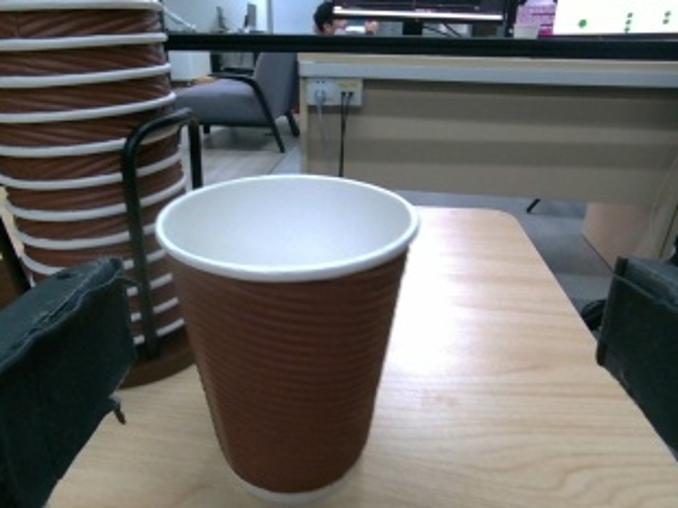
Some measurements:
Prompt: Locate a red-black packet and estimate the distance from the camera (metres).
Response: not visible

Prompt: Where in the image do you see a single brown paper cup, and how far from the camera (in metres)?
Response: [289, 333], 0.137 m

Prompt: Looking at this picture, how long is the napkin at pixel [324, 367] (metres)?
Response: no napkin in this image

